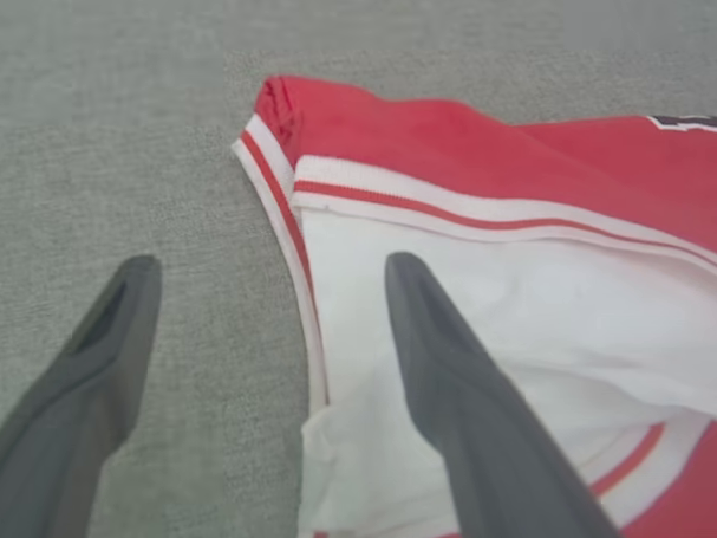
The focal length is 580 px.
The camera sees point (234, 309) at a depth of 181mm.
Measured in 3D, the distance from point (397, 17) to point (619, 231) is 141mm.
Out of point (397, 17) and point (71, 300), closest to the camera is point (71, 300).
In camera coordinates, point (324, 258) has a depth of 177mm.
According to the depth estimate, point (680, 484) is 173mm from the camera.
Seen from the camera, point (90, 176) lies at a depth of 195mm.
